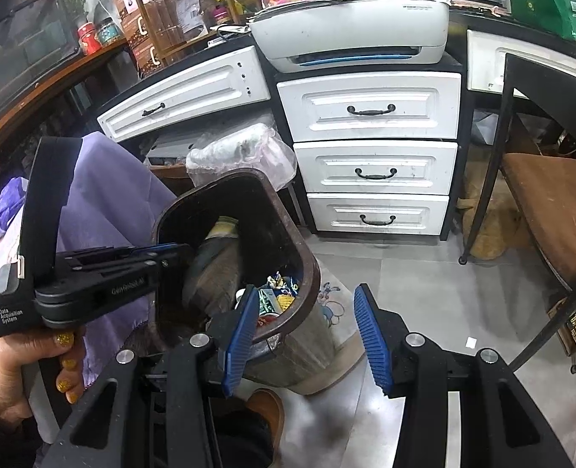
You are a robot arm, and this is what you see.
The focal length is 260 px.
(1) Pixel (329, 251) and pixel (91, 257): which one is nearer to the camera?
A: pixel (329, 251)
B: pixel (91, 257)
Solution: B
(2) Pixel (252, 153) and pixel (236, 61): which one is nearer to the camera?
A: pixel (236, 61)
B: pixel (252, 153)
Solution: A
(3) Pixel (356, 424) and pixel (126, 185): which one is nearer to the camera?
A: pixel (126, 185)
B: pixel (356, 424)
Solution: A
